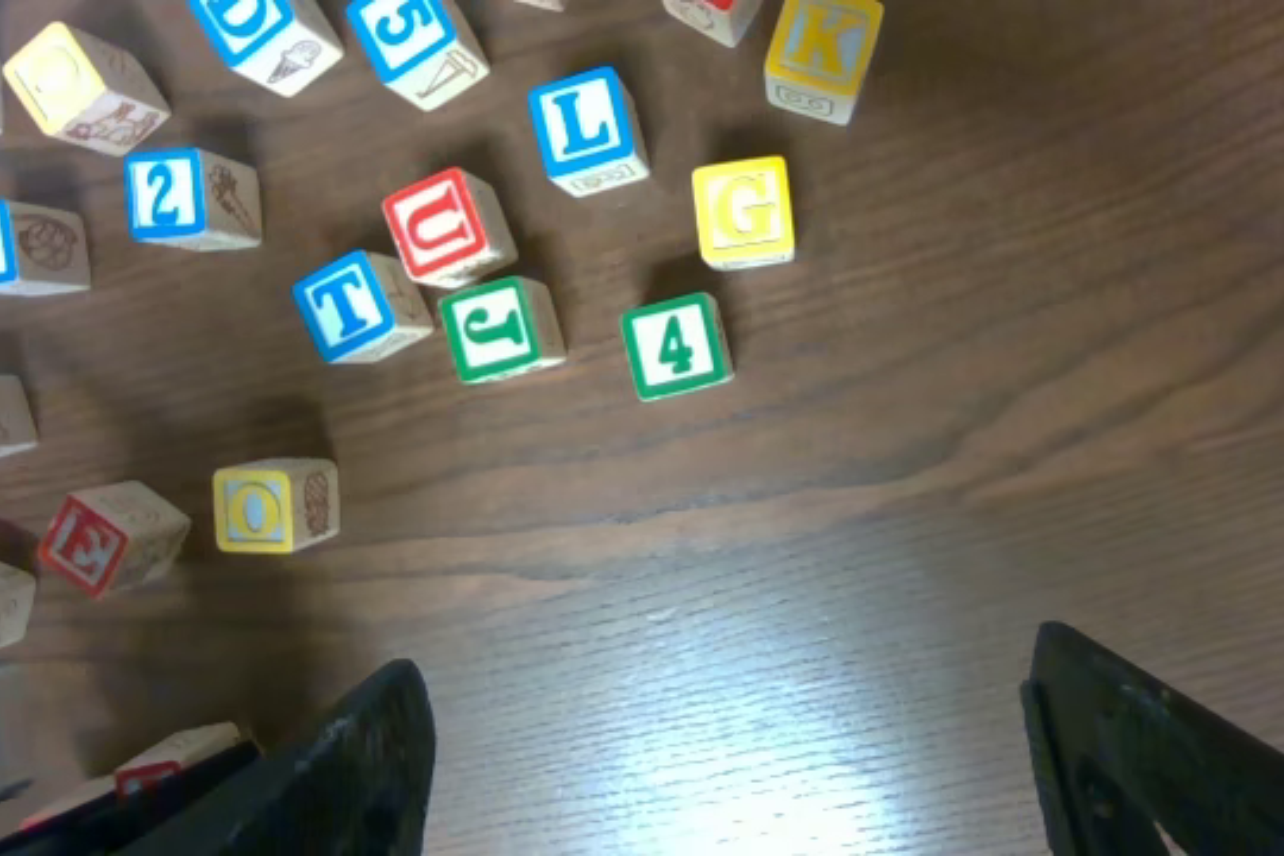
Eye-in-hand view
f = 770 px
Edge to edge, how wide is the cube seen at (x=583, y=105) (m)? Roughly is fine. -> 0.03 m
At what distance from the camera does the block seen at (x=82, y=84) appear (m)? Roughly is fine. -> 0.27 m
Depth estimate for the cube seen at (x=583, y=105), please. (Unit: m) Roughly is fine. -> 0.25 m
